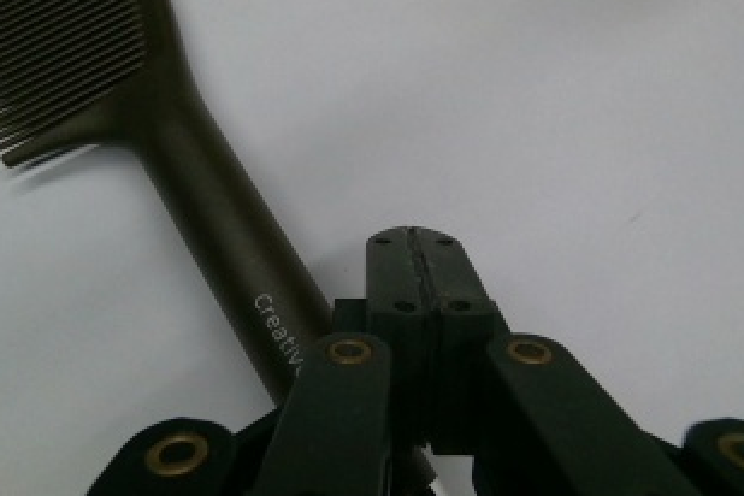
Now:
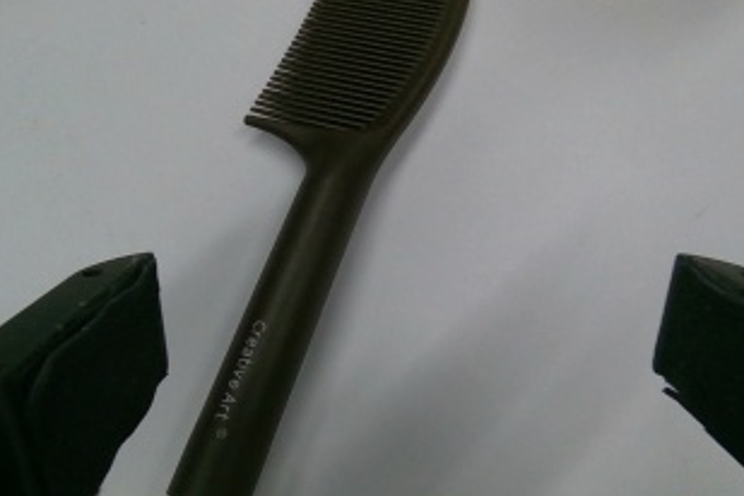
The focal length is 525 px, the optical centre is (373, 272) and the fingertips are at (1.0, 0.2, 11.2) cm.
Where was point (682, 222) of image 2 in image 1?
[615, 224]
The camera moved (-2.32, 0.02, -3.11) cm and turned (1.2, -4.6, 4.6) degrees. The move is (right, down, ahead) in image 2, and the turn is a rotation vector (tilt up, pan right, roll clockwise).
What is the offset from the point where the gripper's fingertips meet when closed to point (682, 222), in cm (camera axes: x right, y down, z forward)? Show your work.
In image 1: (615, 224)
Lens distortion: small, but the point shifts too little to triangulate reliably
Estimated depth: about 15.4 cm
Right of the camera = (x - centre x) * depth / focal length = (682 - 373) * 15.4 / 525 = 9.1 cm
Down from the camera = (y - centre y) * depth / focal length = (222 - 272) * 15.4 / 525 = -1.5 cm
Offset = (right, down, depth) - fingertips = (9.1, -1.5, 15.4) - (1.0, 0.2, 11.2) = (8.1, -1.7, 4.2) cm
Would the fingertips close on that exact spot? no
